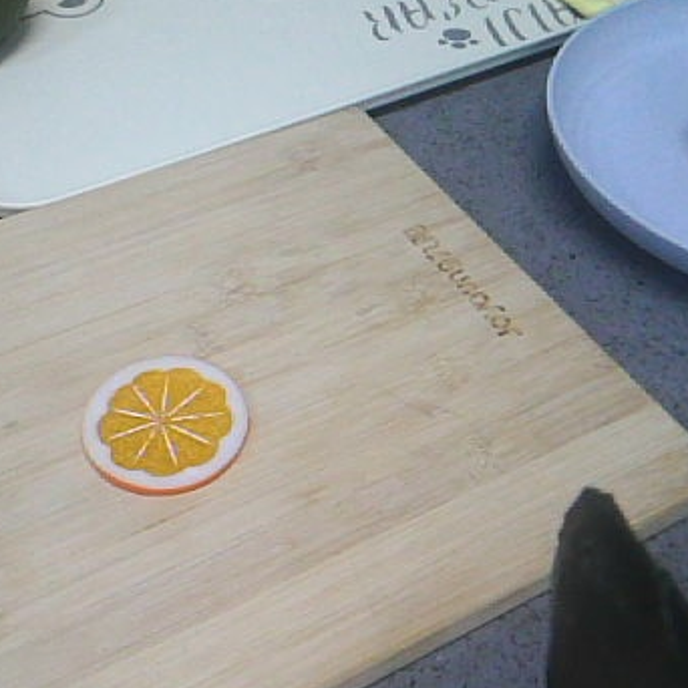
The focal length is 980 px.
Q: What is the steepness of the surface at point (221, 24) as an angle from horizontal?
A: 0°
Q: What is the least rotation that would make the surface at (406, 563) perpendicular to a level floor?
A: 89°
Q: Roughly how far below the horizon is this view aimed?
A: 47°
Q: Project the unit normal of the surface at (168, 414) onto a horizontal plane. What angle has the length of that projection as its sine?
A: 2°
